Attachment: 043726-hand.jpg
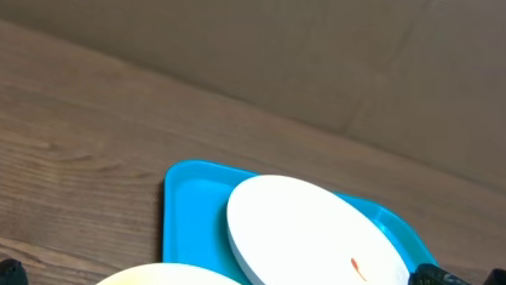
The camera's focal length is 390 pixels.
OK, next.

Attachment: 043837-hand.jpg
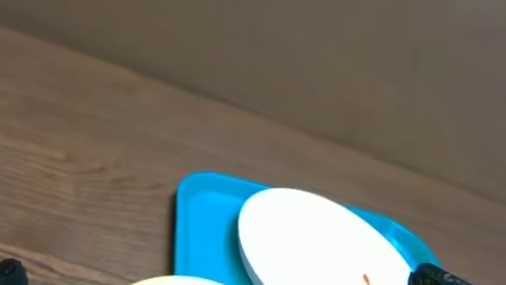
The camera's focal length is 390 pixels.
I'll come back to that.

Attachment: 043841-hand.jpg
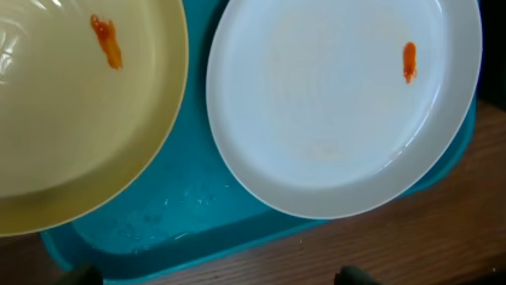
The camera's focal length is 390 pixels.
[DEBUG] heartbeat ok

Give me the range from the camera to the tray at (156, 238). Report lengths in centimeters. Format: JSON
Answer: {"answer_cm": 26.3}
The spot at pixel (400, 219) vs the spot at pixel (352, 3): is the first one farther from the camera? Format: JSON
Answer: {"answer": true}
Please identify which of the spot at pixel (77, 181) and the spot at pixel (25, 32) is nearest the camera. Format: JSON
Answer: {"answer": "spot at pixel (25, 32)"}
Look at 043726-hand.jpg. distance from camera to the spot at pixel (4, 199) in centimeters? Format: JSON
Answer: {"answer_cm": 28.3}
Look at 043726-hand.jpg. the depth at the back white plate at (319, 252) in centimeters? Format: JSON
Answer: {"answer_cm": 38.9}
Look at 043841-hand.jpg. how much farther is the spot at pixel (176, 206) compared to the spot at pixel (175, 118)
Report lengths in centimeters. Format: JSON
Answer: {"answer_cm": 3.9}
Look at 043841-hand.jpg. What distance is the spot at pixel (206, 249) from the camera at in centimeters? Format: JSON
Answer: {"answer_cm": 26.7}
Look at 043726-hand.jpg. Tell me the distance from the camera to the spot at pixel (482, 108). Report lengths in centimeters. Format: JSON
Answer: {"answer_cm": 69.0}
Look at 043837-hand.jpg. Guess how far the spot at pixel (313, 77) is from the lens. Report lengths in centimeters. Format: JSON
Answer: {"answer_cm": 61.6}
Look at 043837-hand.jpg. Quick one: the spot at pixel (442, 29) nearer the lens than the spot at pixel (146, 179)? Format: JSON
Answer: {"answer": false}
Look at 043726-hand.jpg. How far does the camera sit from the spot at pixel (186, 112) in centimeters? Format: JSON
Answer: {"answer_cm": 52.3}
